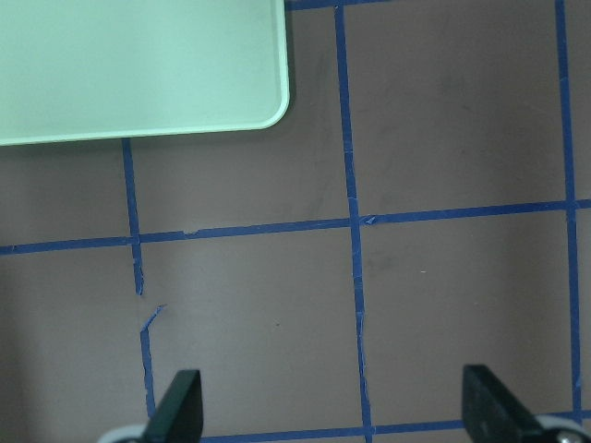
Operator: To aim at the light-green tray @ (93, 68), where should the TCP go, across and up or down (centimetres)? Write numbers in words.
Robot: Twenty-four centimetres to the left, then nineteen centimetres up.
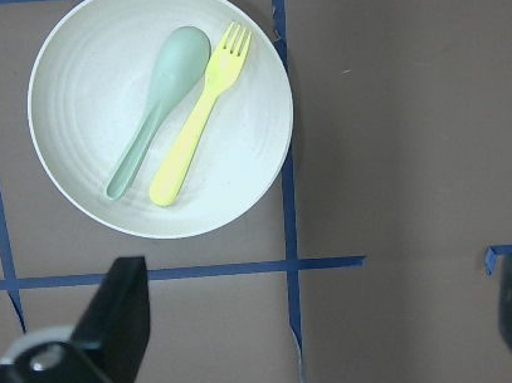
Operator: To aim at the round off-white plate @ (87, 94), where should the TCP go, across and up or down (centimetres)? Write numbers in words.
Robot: Seventeen centimetres to the left, then zero centimetres up.
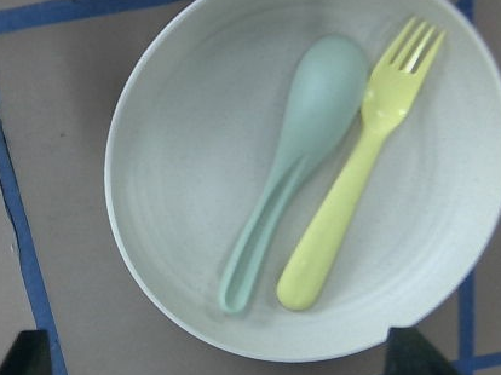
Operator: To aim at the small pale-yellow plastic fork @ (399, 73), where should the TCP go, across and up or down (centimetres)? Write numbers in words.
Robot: Nine centimetres to the right, then eight centimetres up.
